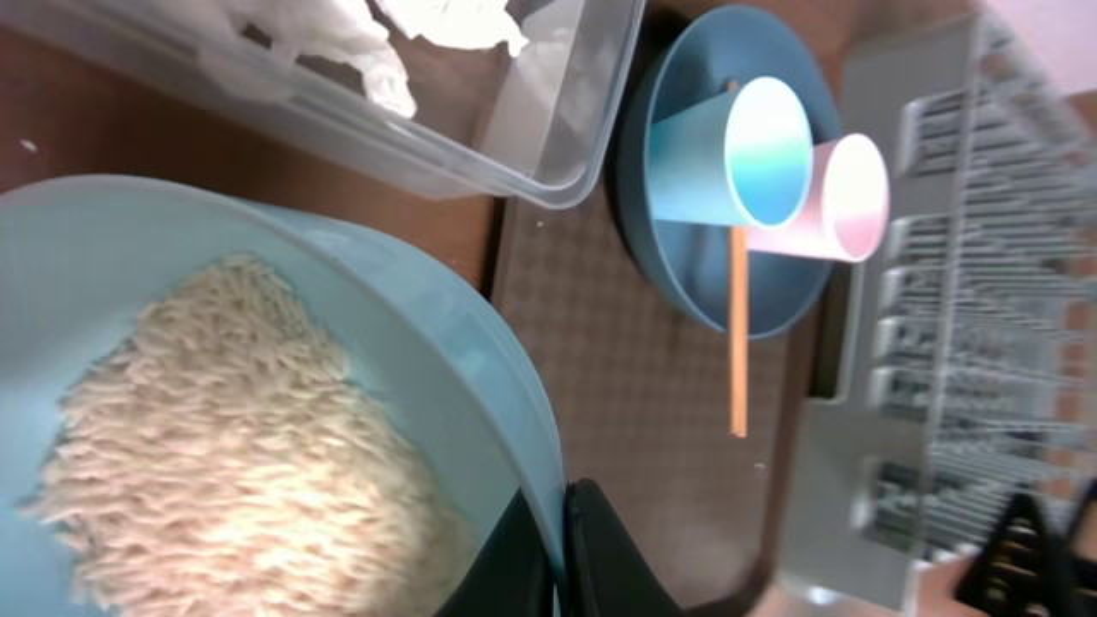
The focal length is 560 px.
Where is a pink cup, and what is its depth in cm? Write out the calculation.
Position in the image: (835, 230)
Edge pixels: (814, 258), (826, 142)
Span in pixels = sqrt((826 - 814)**2 + (258 - 142)**2) = 117 px
True span ~ 6.8 cm
Depth = focal length * true span / span in pixels = 560 * 6.8 / 117 = 32.5 cm
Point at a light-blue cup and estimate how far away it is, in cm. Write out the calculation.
Position in the image: (725, 172)
Edge pixels: (727, 225), (733, 90)
Span in pixels = sqrt((733 - 727)**2 + (225 - 90)**2) = 135 px
True span ~ 6.7 cm
Depth = focal length * true span / span in pixels = 560 * 6.7 / 135 = 27.8 cm
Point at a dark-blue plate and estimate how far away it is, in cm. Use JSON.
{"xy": [737, 45], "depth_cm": 35.5}
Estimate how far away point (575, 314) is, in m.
0.330
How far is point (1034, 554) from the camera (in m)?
0.329
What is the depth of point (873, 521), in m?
0.425
